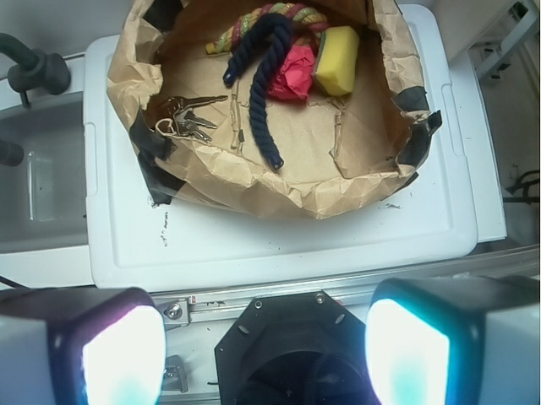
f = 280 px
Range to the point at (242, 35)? It's about 0.27 m away.
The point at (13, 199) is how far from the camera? Depth: 0.34 m.
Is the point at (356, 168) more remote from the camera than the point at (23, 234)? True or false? false
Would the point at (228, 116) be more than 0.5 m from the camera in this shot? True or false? false
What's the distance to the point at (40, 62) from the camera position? The point at (40, 62) sits about 0.30 m away.
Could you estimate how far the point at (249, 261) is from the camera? I'd estimate 0.30 m.
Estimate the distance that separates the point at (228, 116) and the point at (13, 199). The distance is about 0.31 m.
